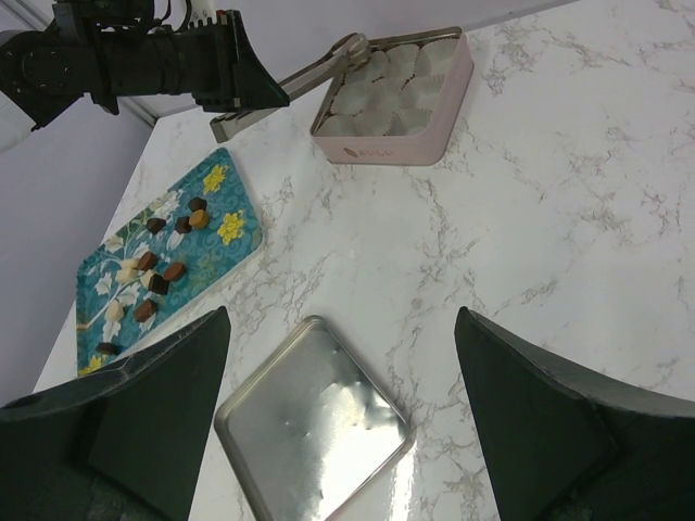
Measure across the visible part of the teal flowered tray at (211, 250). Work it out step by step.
Actual size ≈ 37.7 cm
Edge pixels: (77, 328), (246, 191)
Apparent size = √((246 - 77)² + (328 - 191)²) = 218 px
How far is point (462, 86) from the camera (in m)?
0.549
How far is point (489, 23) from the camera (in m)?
0.614
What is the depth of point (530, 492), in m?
0.090
